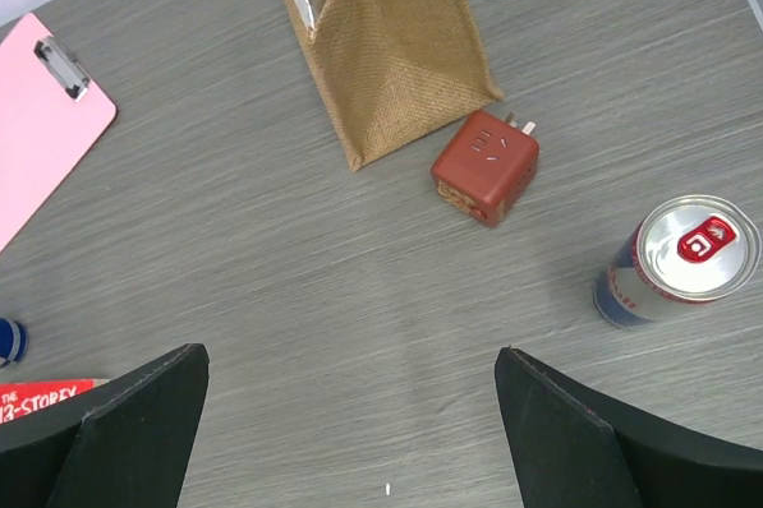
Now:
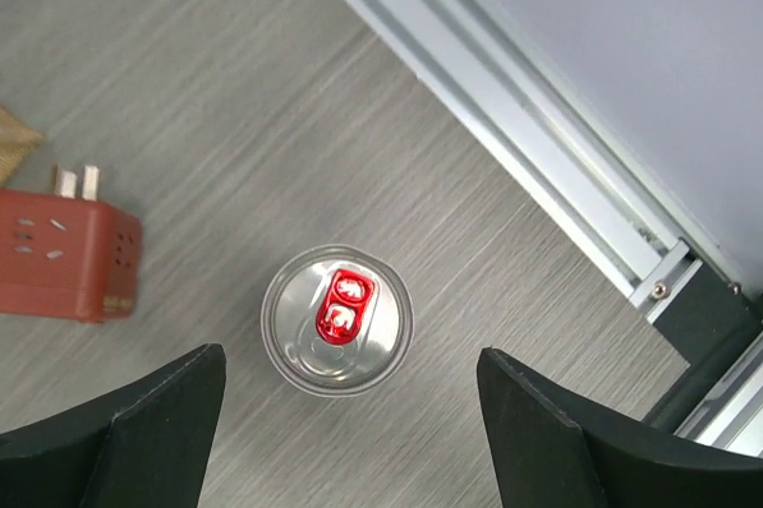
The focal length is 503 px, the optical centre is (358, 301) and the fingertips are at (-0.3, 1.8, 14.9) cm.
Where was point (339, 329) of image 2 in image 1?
[693, 252]
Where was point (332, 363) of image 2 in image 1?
[676, 271]
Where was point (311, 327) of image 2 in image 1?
[673, 243]
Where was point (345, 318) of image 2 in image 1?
[702, 247]
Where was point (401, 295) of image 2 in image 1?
[754, 247]
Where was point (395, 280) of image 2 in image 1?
[754, 237]
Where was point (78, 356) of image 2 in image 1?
[446, 238]
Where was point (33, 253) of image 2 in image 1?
[480, 153]
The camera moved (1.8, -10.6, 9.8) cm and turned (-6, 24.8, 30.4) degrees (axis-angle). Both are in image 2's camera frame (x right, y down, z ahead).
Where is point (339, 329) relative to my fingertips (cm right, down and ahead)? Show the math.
In image 1: (693, 252)
Lens distortion: small
With the camera's turn undone = (693, 252) rotated by (6, -24.8, -30.4) degrees = (378, 119)
Shift in y = 119 - 329 = -210 px
Pixels from centre = 119 - 301 = -182 px
Depth = (focal length · move down - pixels from centre · move ahead) / shift = (503 · (-10.6) - (-182) · 9.8) / (-210) = (-5331.8 - (-1783.6)) / (-210) = -3548.2 / (-210) = 16.9 cm
Right of the camera = (x - centre x) · depth / focal length = (339 - 358) · 16.9 / 503 = -0.6 cm
Down from the camera = (y - centre y) · depth / focal length = (329 - 301) · 16.9 / 503 = 0.9 cm
From the fingertips = (right, down, depth) - fingertips = (-0.6, 0.9, 16.9) - (-0.3, 1.8, 14.9) = (-0.3, -0.9, 2.0) cm
Between the fingers? no
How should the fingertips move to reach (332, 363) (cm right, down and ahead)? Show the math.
In image 1: (676, 271)
Lens distortion: small
With the camera's turn undone = (676, 271) rotated by (6, -24.8, -30.4) degrees = (374, 140)
Shift in y = 140 - 363 = -223 px
Pixels from centre = 140 - 301 = -161 px
Depth = (focal length · move down - pixels from centre · move ahead) / shift = (503 · (-10.6) - (-161) · 9.8) / (-223) = (-5331.8 - (-1577.8)) / (-223) = -3754 / (-223) = 16.8 cm
Right of the camera = (x - centre x) · depth / focal length = (332 - 358) · 16.8 / 503 = -0.9 cm
Down from the camera = (y - centre y) · depth / focal length = (363 - 301) · 16.8 / 503 = 2.1 cm
From the fingertips = (right, down, depth) - fingertips = (-0.9, 2.1, 16.8) - (-0.3, 1.8, 14.9) = (-0.6, 0.3, 1.9) cm
Between the fingers? maybe
